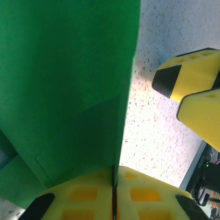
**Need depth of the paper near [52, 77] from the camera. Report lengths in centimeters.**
approximately 7.4 cm

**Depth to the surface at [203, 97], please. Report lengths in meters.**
approximately 0.093 m

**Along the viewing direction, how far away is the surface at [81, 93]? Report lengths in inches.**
approximately 3.2 in

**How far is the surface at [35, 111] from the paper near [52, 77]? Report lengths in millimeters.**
approximately 15 mm

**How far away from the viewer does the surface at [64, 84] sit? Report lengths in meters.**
approximately 0.077 m

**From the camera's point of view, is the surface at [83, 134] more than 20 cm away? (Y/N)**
N

